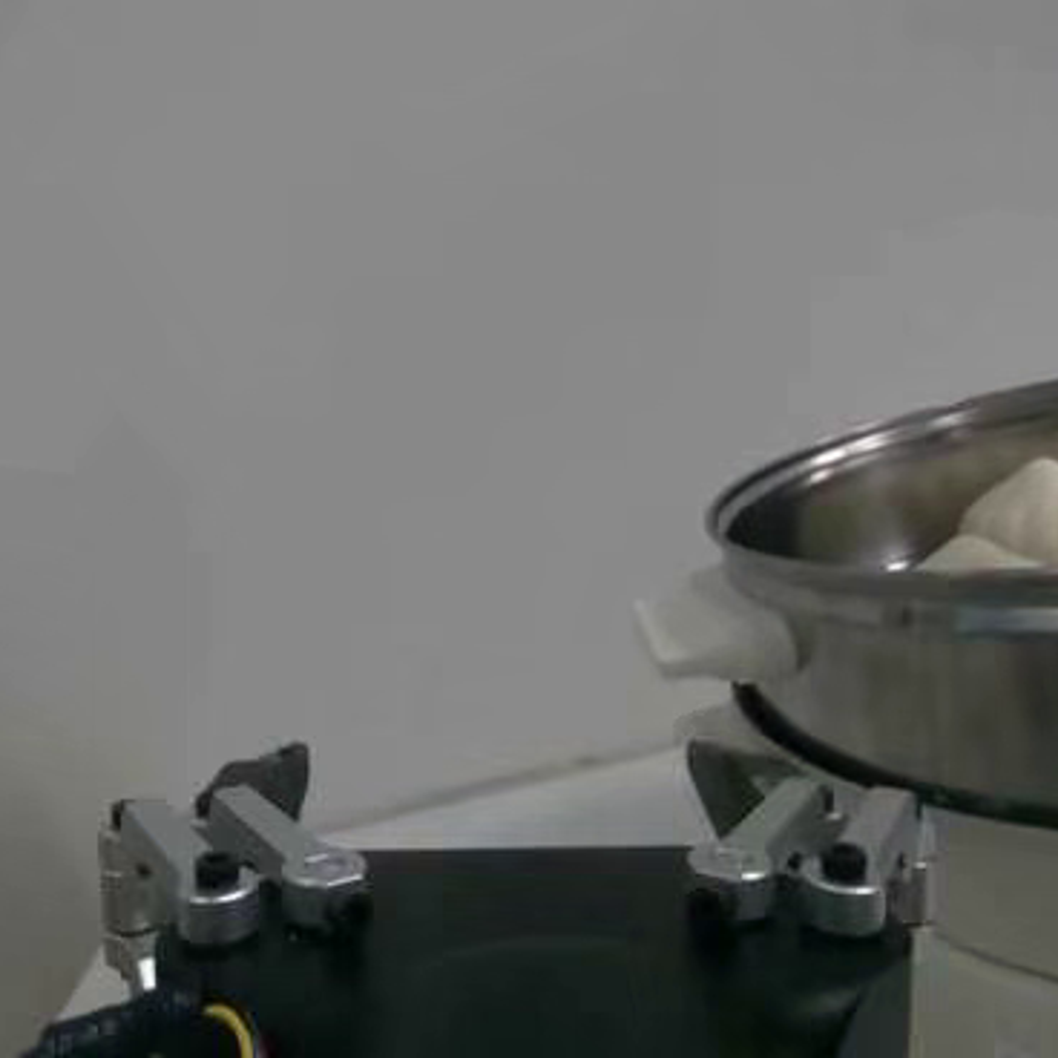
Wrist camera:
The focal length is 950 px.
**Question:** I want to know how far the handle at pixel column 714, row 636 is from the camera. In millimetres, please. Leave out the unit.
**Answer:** 327

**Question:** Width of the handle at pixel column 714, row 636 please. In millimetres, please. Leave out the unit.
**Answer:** 43

